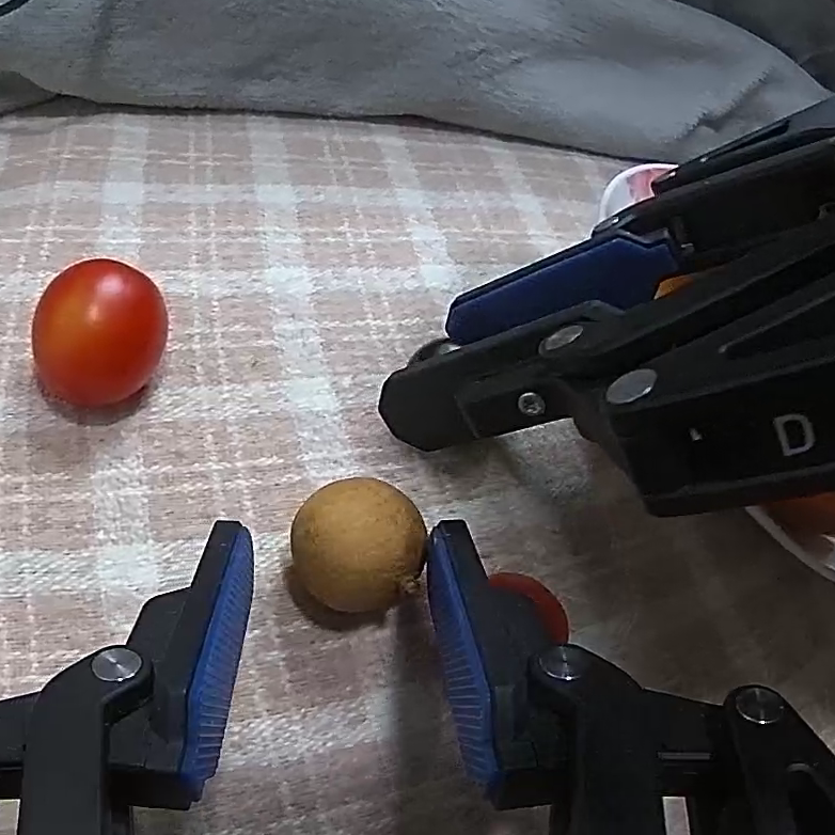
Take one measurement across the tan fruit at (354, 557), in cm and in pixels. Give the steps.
Actual size: about 2.6 cm
Edges: (345, 615), (367, 477)
Apparent size = sqrt((367 - 345)^2 + (615 - 477)^2) = 140 px
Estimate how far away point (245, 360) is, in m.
0.16
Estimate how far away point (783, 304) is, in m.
0.07
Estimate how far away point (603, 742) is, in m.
0.06
